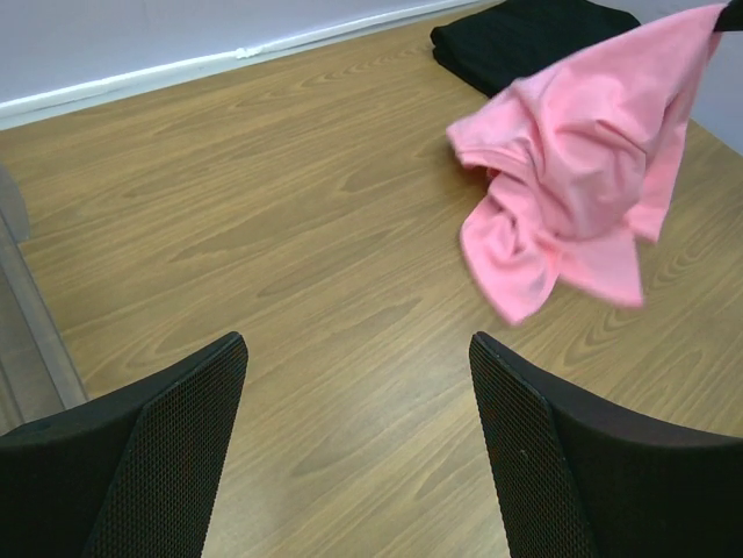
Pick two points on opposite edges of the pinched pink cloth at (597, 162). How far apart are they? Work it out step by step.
Physical size ≈ 25.8 cm
Edge pixels: (582, 51), (618, 304)
Size in pixels = √((618 − 582)² + (304 − 51)²) = 256 px
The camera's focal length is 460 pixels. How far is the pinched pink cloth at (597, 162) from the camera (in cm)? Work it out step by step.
Distance = focal length × physical size / size in pixels = 460 × 25.8 / 256 = 46.4 cm
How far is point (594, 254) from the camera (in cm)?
49.5
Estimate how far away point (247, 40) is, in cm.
60.1
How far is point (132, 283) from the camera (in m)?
0.397
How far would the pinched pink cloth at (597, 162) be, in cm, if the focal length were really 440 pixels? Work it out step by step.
Distance = focal length × physical size / size in pixels = 440 × 25.8 / 256 = 44.3 cm
